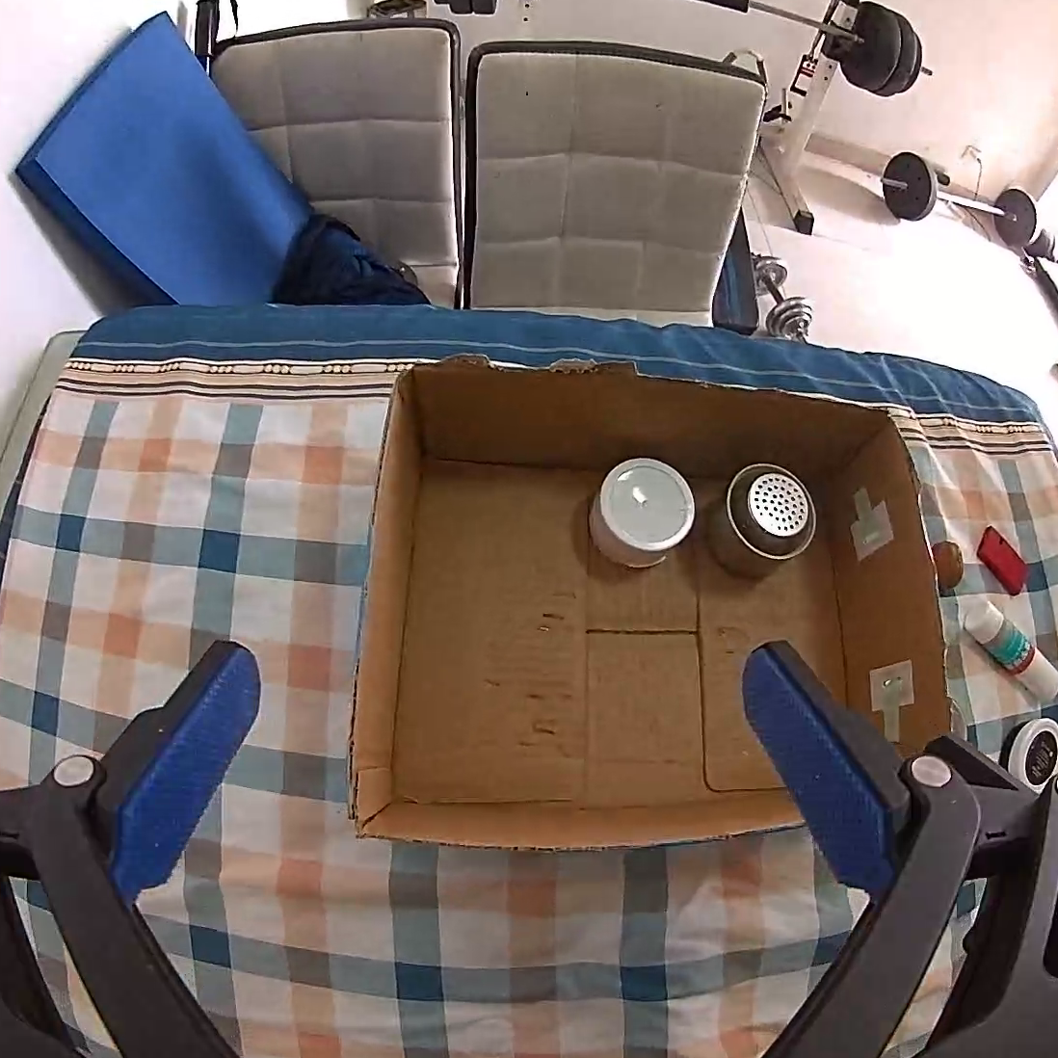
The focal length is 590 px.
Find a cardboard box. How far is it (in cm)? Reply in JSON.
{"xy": [544, 694], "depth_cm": 32.5}
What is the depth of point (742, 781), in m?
0.30
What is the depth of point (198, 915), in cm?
24.9
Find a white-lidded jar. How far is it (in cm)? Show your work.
Location: (641, 507)
Opposite edges: (614, 561), (669, 466)
Size in the image = √((669 − 614)² + (561 − 466)²) = 110 px
Real size ≈ 6.8 cm
Distance from the camera = focal length × real size / size in the image = 590 × 6.8 / 110 = 36.5 cm
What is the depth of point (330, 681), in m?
0.33
